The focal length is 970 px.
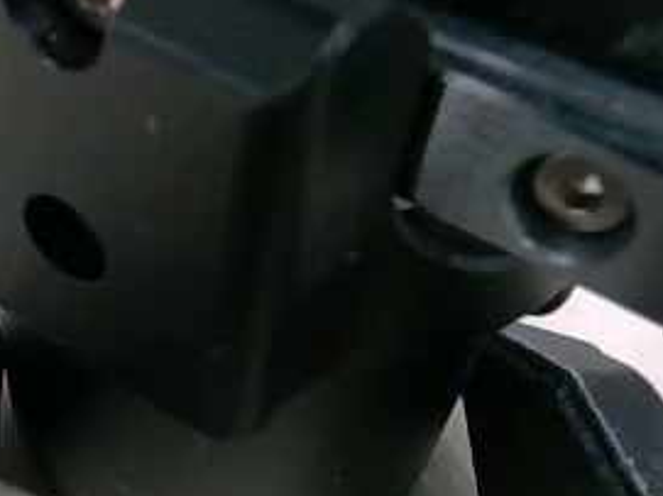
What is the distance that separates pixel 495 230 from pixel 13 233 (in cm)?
2.8

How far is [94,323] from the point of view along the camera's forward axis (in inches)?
2.29

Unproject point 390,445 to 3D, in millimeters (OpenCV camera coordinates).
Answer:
(4, 16, 77)

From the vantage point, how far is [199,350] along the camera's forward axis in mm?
55

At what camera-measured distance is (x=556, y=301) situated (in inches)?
2.93

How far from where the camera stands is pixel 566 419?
0.244 feet

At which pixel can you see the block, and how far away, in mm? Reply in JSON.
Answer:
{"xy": [228, 463], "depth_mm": 72}

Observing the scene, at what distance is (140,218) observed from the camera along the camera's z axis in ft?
0.17

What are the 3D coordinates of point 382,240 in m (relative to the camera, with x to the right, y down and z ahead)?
(0.003, 0.000, 0.057)

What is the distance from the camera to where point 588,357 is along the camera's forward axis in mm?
81

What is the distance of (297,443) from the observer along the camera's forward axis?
71 mm

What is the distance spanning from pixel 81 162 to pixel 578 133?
0.086 ft

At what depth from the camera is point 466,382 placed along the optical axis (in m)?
0.09
